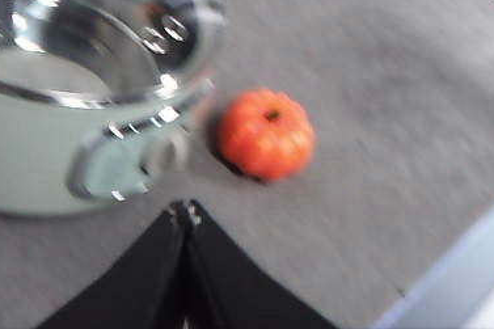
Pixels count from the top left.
Query: Which has the shorter real-world length, the orange pumpkin or the pot located at (38,28)?
Result: orange pumpkin
Query: To bring the orange pumpkin to the pot located at (38,28), is the motion to the right or to the left in the image?
Result: left
Query: To be placed on the orange pumpkin, does the pot located at (38,28) have to go down or up in the frame?
Result: down
